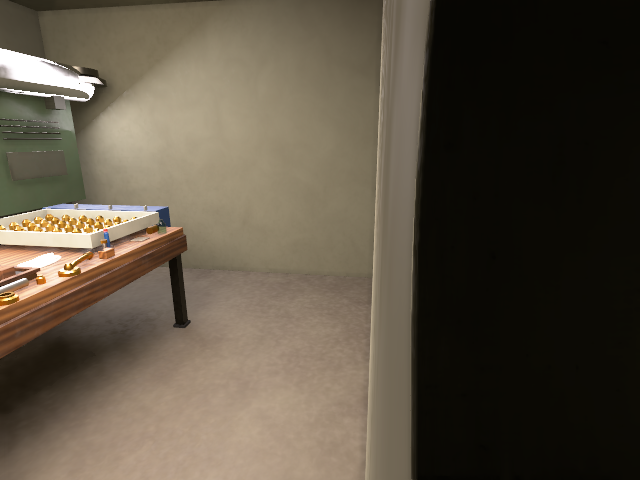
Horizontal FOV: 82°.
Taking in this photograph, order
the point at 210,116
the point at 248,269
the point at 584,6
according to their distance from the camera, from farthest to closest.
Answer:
1. the point at 248,269
2. the point at 210,116
3. the point at 584,6

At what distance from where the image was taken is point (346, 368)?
240.4 cm

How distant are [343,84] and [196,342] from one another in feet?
8.66

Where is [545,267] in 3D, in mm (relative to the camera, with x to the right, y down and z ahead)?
(108, 13, 176)

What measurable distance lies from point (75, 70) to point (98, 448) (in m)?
3.34

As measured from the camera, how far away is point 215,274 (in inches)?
160.91

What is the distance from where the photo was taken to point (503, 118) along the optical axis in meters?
0.24

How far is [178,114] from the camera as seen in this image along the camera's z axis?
382.6cm

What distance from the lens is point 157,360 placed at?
2496mm

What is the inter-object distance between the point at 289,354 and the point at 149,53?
3.28 meters

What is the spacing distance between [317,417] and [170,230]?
1669mm

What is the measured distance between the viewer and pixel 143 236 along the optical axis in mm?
2547

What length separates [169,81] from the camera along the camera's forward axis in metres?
3.75

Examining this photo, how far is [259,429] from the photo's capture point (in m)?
1.90

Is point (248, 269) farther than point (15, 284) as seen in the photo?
Yes

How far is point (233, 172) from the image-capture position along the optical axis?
12.797 feet

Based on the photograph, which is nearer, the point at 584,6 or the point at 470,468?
the point at 584,6

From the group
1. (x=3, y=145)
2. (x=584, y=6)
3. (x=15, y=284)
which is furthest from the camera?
(x=3, y=145)

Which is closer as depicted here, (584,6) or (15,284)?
(584,6)

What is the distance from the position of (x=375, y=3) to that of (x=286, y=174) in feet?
5.75

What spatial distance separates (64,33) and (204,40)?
1523mm

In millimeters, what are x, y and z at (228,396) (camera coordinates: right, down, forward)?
(-534, 914, 2144)

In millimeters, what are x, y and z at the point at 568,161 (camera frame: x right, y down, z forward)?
(108, -34, 159)
